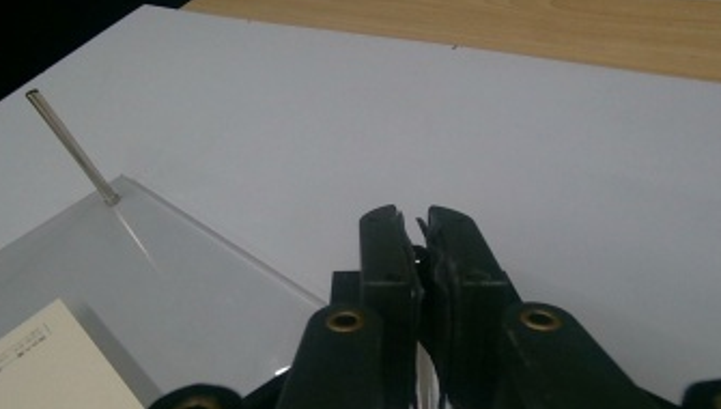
If I'm looking through this camera, how far away is the surface at [39, 280]? Answer in cm. Tell me briefly.
=> I'd estimate 23.9 centimetres.
Is the surface at [446, 54] further away from the camera than the surface at [623, 272]?
=> yes
Judging from the image, how far is the surface at [623, 272] from the surface at [595, 52]? Answer in cm. Tell me briefly.
=> Close to 15.8 centimetres.
Does the surface at [270, 31] appear closer to the camera than the surface at [250, 285] in this picture?
=> no
Estimate the distance between the camera and the surface at [595, 52]. Answer in cm. Tell me briefly.
=> 25.5 centimetres from the camera.
How far does the camera sit from the surface at [711, 104]? Answer in cm. Tell me briefly.
=> It's about 17.9 centimetres away.
